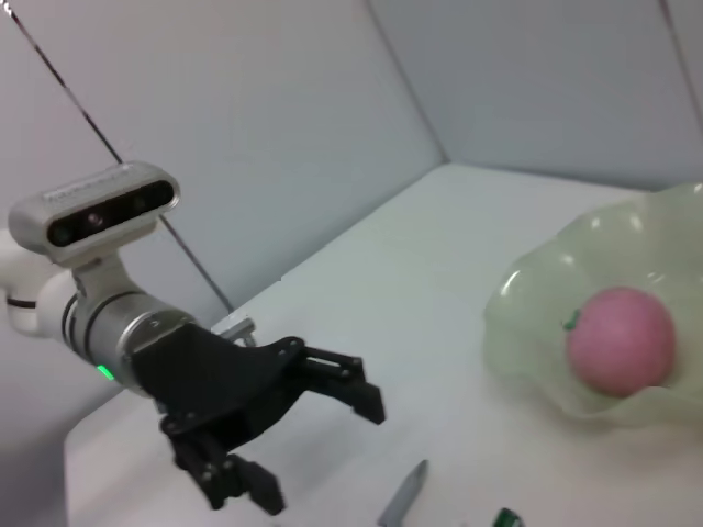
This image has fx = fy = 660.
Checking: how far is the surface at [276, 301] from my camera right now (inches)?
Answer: It's about 31.8in away.
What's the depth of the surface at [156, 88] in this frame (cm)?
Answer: Maybe 77.2cm.
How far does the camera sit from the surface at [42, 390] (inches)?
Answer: About 31.1in from the camera.
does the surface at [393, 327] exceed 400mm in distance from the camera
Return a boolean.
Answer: true
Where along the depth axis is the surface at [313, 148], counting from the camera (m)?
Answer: 0.857m from the camera.
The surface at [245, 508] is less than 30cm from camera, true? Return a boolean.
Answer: false
